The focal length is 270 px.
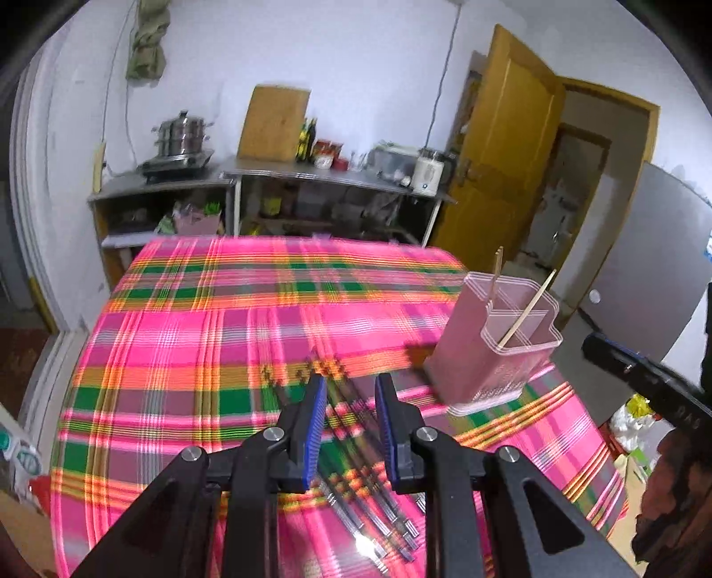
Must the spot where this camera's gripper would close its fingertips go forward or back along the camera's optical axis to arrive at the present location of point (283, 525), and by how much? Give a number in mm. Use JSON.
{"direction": "forward", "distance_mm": 45}

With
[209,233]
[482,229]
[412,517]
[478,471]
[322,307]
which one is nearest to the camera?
[478,471]

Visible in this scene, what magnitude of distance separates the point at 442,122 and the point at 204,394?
1956 mm

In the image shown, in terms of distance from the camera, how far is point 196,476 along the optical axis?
0.06m

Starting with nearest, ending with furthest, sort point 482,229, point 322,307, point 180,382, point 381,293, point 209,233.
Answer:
point 180,382
point 322,307
point 381,293
point 209,233
point 482,229

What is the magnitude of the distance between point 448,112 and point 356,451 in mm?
1981

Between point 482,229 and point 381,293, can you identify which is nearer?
point 381,293

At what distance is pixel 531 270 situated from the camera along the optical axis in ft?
10.14

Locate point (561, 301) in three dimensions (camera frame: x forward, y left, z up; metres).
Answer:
(2.368, -2.290, 0.108)

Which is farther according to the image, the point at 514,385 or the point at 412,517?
the point at 514,385

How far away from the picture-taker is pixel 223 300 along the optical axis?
378mm

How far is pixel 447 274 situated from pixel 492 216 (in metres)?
1.36

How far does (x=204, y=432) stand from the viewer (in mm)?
222

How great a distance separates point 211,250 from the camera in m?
0.49

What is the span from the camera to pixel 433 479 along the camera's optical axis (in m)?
0.06

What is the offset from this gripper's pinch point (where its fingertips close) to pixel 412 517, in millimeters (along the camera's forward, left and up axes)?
(68, -56, -159)

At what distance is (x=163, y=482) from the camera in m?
0.05

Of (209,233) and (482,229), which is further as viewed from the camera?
(482,229)

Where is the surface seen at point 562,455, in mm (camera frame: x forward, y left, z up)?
(266, -303, -209)

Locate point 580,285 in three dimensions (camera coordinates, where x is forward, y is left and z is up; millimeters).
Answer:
(2165, -2442, 277)

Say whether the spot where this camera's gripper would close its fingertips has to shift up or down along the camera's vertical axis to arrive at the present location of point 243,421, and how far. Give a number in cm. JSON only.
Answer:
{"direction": "down", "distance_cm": 7.7}

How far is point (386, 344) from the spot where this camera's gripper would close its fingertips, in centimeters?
25.5

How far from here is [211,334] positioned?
1.060 feet

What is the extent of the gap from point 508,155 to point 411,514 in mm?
1880

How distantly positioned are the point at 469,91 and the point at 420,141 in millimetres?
575

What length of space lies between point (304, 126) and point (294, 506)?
162.8 cm

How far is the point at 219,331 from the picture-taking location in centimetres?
32.9
